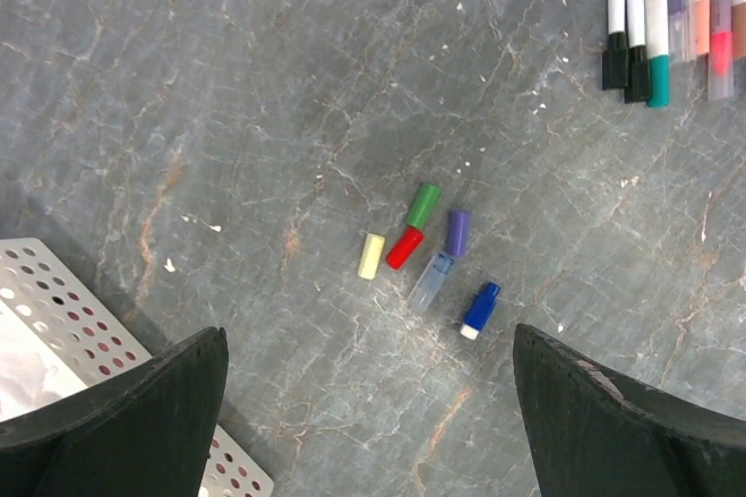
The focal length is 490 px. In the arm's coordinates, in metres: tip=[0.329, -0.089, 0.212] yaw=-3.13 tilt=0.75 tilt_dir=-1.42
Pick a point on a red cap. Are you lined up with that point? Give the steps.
Red cap: at (411, 238)
Where the gripper would land, going straight down: (406, 261)
Offset right in the picture ≈ 0.003 m
Offset up in the picture ≈ 0.017 m
Picture right, in the arm's axes = (cos(yaw), sin(yaw)) = (cos(-3.13), sin(-3.13)) = (-1.000, -0.012)
Picture up, in the arm's axes = (-sin(yaw), cos(yaw)) = (0.012, -1.000)
Move = offset right * picture right + offset up * picture up = 0.003 * (-1.000, -0.012) + 0.017 * (0.012, -1.000) = (-0.003, -0.017) m
Target = tip + move = (0.329, -0.089) + (-0.003, -0.017) = (0.326, -0.106) m
Length of the move = sqrt((-0.003)^2 + (-0.017)^2) = 0.017 m
Lined up (within 0.02 m)? 0.017 < 0.02, so yes
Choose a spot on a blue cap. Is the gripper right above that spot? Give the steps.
Blue cap: at (485, 302)
Where the gripper would land, going straight down: (406, 261)
Offset right in the picture ≈ 0.054 m
Offset up in the picture ≈ -0.028 m
Picture right, in the arm's axes = (cos(yaw), sin(yaw)) = (cos(-3.13), sin(-3.13)) = (-1.000, -0.012)
Picture up, in the arm's axes = (-sin(yaw), cos(yaw)) = (0.012, -1.000)
Move = offset right * picture right + offset up * picture up = 0.054 * (-1.000, -0.012) + (-0.028) * (0.012, -1.000) = (-0.054, 0.027) m
Target = tip + move = (0.329, -0.089) + (-0.054, 0.027) = (0.275, -0.062) m
Length of the move = sqrt((-0.054)^2 + 0.027^2) = 0.060 m
Lined up (within 0.02 m)? 0.060 >= 0.02, so no
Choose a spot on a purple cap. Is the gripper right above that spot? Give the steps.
Purple cap: at (457, 229)
Where the gripper would land, going straight down: (406, 261)
Offset right in the picture ≈ 0.035 m
Offset up in the picture ≈ 0.023 m
Picture right, in the arm's axes = (cos(yaw), sin(yaw)) = (cos(-3.13), sin(-3.13)) = (-1.000, -0.012)
Picture up, in the arm's axes = (-sin(yaw), cos(yaw)) = (0.012, -1.000)
Move = offset right * picture right + offset up * picture up = 0.035 * (-1.000, -0.012) + 0.023 * (0.012, -1.000) = (-0.035, -0.023) m
Target = tip + move = (0.329, -0.089) + (-0.035, -0.023) = (0.294, -0.112) m
Length of the move = sqrt((-0.035)^2 + (-0.023)^2) = 0.042 m
Lined up (within 0.02 m)? 0.042 >= 0.02, so no
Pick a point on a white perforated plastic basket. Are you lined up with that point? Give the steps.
White perforated plastic basket: at (92, 350)
Where the gripper would land, going straight down: (406, 261)
Offset right in the picture ≈ -0.208 m
Offset up in the picture ≈ -0.056 m
Picture right, in the arm's axes = (cos(yaw), sin(yaw)) = (cos(-3.13), sin(-3.13)) = (-1.000, -0.012)
Picture up, in the arm's axes = (-sin(yaw), cos(yaw)) = (0.012, -1.000)
Move = offset right * picture right + offset up * picture up = -0.208 * (-1.000, -0.012) + (-0.056) * (0.012, -1.000) = (0.207, 0.058) m
Target = tip + move = (0.329, -0.089) + (0.207, 0.058) = (0.536, -0.031) m
Length of the move = sqrt(0.207^2 + 0.058^2) = 0.215 m
Lined up (within 0.02 m)? 0.215 >= 0.02, so no
